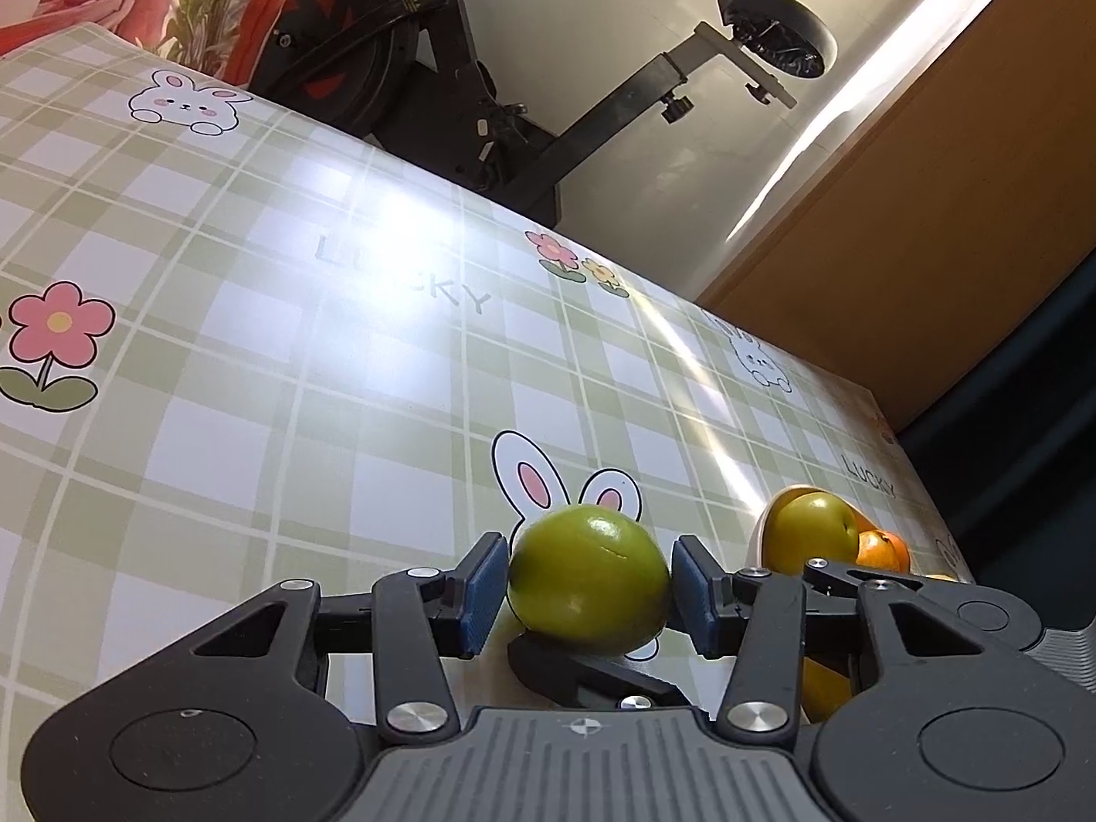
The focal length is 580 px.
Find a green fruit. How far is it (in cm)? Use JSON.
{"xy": [588, 573], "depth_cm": 13.5}
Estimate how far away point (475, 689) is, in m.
0.141
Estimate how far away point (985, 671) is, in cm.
5.8
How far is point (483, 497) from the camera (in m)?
0.198
